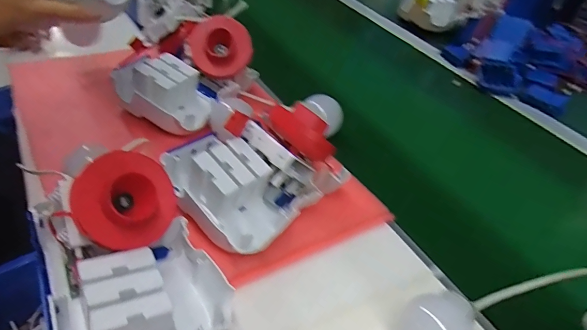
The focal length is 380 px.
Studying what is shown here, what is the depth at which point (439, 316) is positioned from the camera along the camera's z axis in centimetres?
36.2

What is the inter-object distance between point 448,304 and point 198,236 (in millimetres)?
249

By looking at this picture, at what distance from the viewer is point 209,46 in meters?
0.559

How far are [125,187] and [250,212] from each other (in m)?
0.154

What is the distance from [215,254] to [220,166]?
0.302ft

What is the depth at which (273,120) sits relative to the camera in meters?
0.452

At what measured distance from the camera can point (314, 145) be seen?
44.7 centimetres

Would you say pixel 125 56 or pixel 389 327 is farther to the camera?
pixel 125 56

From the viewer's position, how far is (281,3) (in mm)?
1440

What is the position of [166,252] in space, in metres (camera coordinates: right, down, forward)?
(-0.131, 0.090, 0.374)

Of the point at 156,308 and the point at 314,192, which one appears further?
the point at 314,192

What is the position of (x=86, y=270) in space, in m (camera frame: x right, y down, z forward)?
(-0.167, 0.085, 0.285)

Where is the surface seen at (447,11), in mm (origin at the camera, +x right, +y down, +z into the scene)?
(345, -345, 953)

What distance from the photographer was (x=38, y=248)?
0.334 m

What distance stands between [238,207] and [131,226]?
136mm

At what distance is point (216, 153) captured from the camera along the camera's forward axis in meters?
0.407

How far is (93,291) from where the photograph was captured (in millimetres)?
271

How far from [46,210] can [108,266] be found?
0.096 m

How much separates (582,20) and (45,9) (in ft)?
7.782

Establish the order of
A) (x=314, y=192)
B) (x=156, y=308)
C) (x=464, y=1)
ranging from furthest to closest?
(x=464, y=1) → (x=314, y=192) → (x=156, y=308)

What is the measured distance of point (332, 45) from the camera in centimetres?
155.1

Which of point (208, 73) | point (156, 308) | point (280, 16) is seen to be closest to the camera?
point (156, 308)

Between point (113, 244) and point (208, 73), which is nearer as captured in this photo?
point (113, 244)
